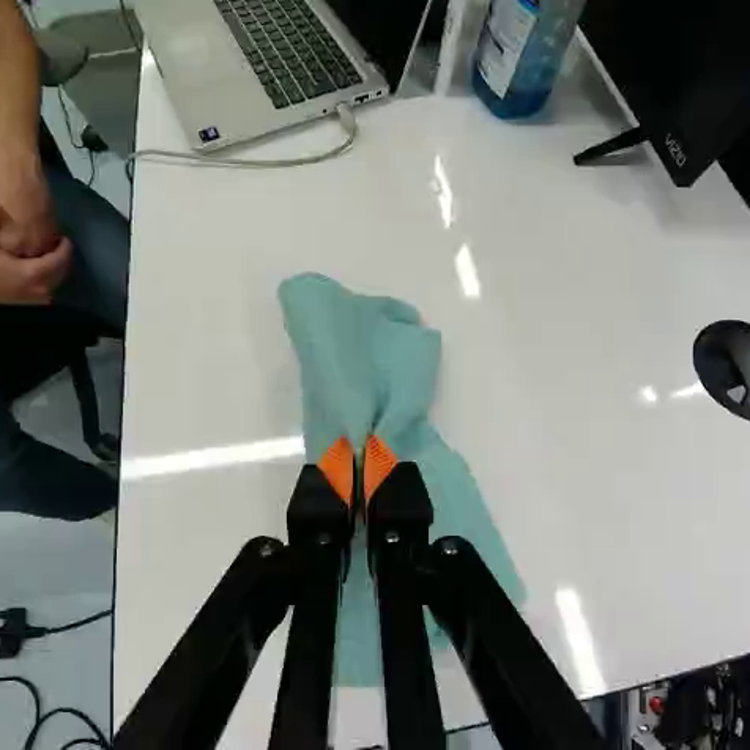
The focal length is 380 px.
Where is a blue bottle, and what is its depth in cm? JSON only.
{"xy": [523, 52], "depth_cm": 34.5}
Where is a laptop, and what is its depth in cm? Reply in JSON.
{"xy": [271, 66], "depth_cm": 41.3}
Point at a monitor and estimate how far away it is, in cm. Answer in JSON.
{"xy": [720, 66], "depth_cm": 26.4}
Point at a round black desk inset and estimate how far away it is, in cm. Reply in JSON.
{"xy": [747, 369], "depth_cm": 29.7}
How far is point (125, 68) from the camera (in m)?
1.15
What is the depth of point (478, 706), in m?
0.21
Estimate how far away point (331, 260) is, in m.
0.34
